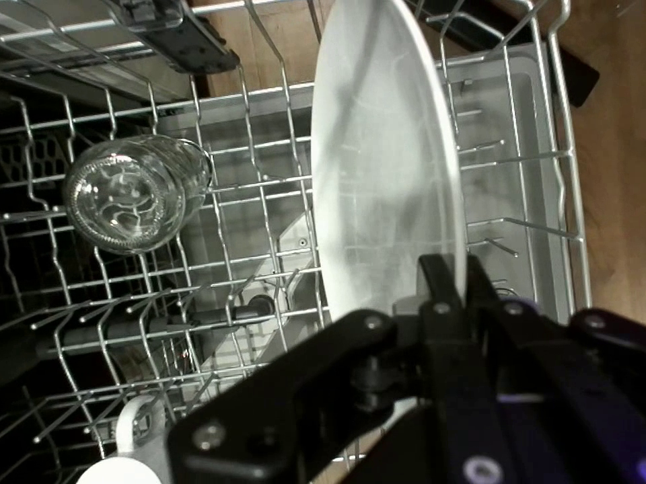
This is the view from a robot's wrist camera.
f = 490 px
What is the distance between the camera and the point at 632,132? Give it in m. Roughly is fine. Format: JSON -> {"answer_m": 0.99}
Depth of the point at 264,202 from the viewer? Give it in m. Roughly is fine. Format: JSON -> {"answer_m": 0.50}
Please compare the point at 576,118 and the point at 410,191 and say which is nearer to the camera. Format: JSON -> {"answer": "point at 410,191"}
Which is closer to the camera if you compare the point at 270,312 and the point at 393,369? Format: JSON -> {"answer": "point at 393,369"}
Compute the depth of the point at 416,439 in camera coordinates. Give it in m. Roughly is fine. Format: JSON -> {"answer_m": 0.08}
